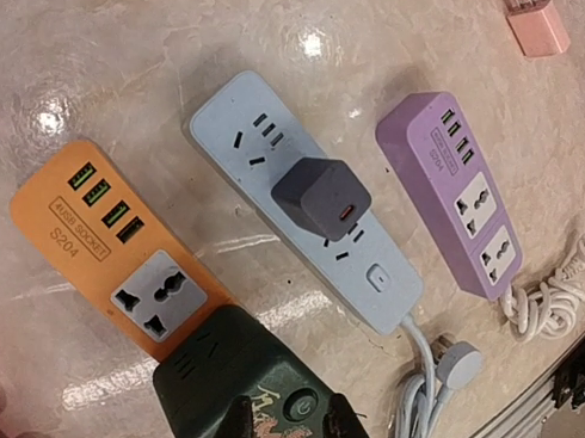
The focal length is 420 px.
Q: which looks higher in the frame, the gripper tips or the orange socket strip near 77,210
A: The orange socket strip near 77,210
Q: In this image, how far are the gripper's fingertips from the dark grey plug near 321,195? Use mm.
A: 99 millimeters
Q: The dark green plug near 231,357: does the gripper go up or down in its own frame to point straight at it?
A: Down
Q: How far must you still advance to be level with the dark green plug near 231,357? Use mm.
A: 51 millimeters
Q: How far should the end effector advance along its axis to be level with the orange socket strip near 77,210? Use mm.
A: 83 millimeters
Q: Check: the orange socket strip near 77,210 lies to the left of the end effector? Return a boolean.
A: True
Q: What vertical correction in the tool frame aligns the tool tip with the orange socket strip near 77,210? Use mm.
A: Up: 12 millimeters
